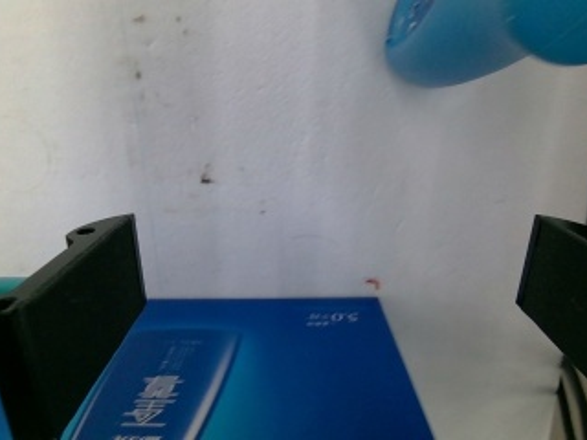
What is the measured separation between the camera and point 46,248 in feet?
0.910

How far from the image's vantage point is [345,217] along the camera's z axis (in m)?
0.270

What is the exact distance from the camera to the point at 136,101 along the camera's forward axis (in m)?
0.251

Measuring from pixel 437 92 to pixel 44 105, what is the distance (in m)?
0.248

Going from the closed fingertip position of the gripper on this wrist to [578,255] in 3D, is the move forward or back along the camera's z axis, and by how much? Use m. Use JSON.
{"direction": "back", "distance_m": 0.030}

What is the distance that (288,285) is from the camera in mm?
283

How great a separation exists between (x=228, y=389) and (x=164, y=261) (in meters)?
0.119

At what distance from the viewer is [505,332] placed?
294 millimetres

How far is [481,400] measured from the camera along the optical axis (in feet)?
1.014

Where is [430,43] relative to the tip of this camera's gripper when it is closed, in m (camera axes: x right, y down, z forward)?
(0.047, -0.077, 0.056)

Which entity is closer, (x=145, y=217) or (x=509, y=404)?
(x=145, y=217)

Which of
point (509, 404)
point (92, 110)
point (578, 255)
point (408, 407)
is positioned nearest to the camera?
point (578, 255)

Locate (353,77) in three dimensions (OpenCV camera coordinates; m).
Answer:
(0.037, -0.088, 0.246)

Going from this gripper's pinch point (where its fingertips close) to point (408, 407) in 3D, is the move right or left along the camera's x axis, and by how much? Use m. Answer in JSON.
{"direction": "right", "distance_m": 0.041}

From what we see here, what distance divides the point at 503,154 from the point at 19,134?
1.034 feet

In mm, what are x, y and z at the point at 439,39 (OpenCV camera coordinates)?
(58, -71, 156)

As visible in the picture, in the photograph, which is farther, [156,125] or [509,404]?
[509,404]

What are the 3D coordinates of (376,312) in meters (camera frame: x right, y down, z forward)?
(0.055, 0.061, 0.263)

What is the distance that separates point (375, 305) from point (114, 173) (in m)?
0.196

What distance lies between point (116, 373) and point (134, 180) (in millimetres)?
122

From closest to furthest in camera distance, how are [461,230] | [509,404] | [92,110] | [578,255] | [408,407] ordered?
[578,255]
[408,407]
[92,110]
[461,230]
[509,404]

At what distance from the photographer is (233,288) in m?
0.284

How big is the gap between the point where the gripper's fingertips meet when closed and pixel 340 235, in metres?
0.164

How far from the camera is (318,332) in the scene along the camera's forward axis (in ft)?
0.787

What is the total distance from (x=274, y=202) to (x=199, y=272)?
0.242ft

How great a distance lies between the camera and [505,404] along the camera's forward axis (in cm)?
31.0

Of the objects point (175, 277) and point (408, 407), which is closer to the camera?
point (408, 407)
